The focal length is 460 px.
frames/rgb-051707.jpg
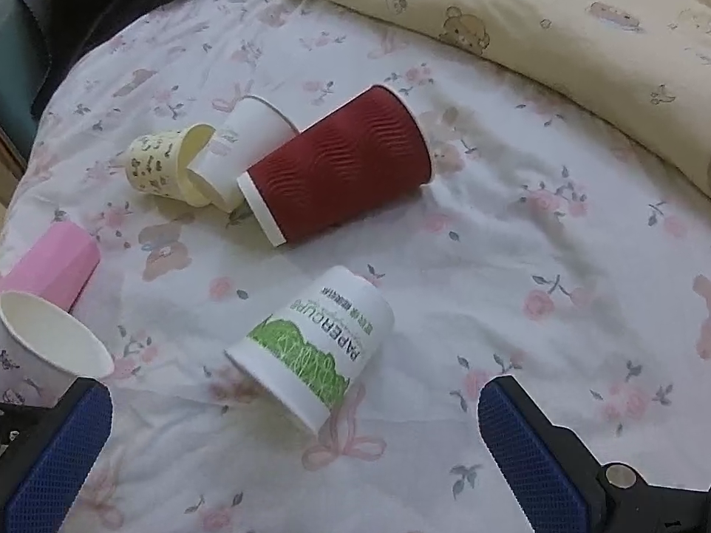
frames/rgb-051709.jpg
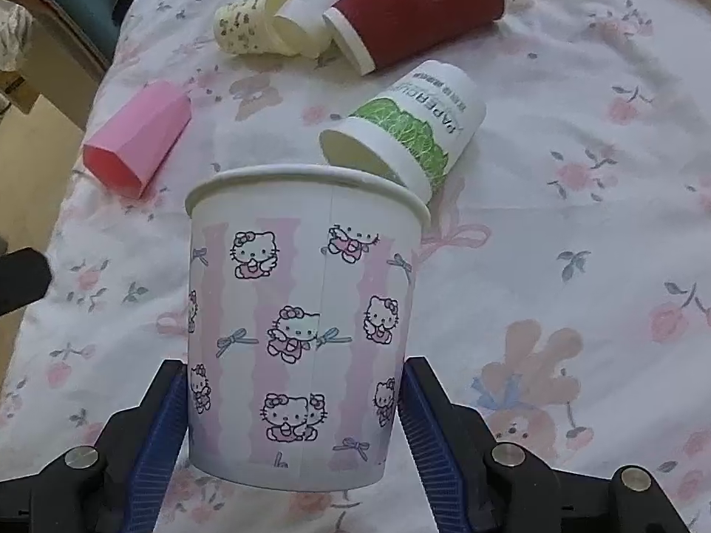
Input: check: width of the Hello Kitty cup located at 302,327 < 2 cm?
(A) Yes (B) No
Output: B
